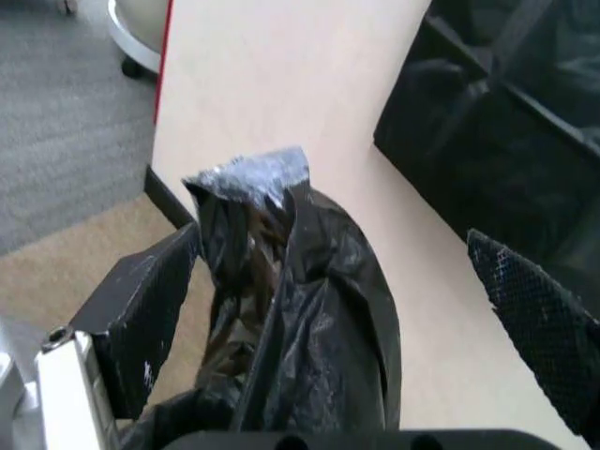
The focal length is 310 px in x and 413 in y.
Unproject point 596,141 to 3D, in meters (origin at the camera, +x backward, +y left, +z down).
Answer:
(-0.263, -0.262, -0.057)

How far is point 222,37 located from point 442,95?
0.364 meters

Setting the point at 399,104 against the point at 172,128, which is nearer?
the point at 399,104

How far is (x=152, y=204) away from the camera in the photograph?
729 millimetres

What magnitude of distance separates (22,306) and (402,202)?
1.986 feet

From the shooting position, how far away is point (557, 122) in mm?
276

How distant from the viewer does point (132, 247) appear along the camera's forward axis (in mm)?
643

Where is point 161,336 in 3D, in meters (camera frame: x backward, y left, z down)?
(-0.089, 0.040, 0.024)

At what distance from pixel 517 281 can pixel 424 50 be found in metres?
0.319

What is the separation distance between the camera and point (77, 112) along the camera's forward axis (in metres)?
0.778

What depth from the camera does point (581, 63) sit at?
264mm

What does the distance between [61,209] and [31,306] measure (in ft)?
0.590

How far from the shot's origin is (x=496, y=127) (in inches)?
12.09

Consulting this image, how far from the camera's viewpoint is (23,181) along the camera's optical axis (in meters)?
0.603

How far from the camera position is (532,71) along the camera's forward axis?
0.931 feet

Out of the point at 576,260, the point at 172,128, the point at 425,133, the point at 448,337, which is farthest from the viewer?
the point at 172,128

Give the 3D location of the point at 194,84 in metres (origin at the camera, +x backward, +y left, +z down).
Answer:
(-0.578, 0.197, -0.205)

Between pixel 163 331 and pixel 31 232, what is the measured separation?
2.121ft

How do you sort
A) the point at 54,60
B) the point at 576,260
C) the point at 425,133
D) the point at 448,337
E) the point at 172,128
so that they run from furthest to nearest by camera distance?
1. the point at 54,60
2. the point at 172,128
3. the point at 448,337
4. the point at 425,133
5. the point at 576,260

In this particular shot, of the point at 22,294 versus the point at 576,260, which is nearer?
the point at 576,260

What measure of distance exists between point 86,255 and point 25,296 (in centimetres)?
10.7

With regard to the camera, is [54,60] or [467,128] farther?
[54,60]

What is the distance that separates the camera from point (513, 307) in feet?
0.311
